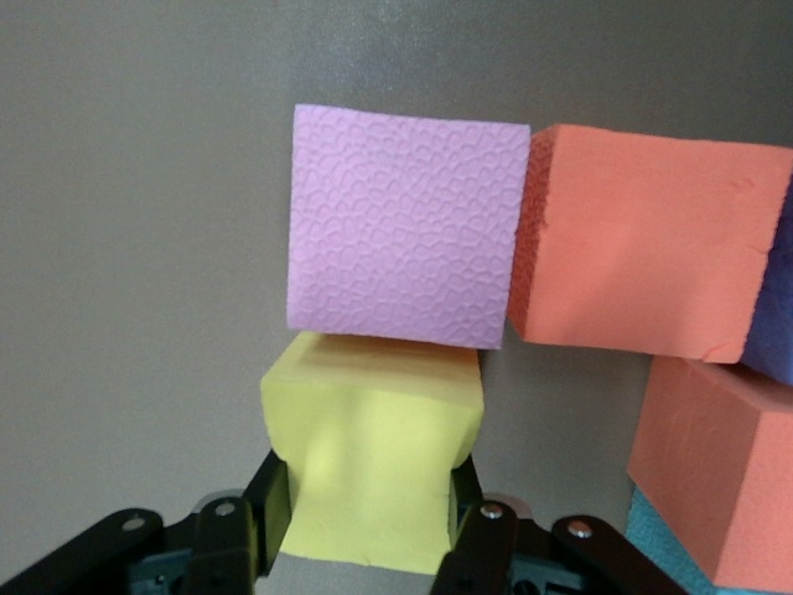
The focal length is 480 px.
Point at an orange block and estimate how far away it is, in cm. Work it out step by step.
Location: (646, 232)
Opposite edges: (638, 350), (661, 137)
Apparent size = √((661 - 638)² + (350 - 137)²) = 214 px
Actual size ≈ 5.7 cm
Depth = focal length · actual size / apparent size = 480 · 5.7 / 214 = 12.8 cm
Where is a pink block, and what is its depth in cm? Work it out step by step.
Location: (405, 203)
Opposite edges: (291, 217), (513, 237)
Apparent size = √((513 - 291)² + (237 - 217)²) = 223 px
Actual size ≈ 5.8 cm
Depth = focal length · actual size / apparent size = 480 · 5.8 / 223 = 12.5 cm
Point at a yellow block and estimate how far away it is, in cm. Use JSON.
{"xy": [373, 420], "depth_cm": 13.2}
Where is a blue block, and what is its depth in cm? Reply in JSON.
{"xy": [648, 533], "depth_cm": 19.6}
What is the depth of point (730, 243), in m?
0.127
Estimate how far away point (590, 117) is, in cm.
17.5
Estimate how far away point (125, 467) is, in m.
0.218
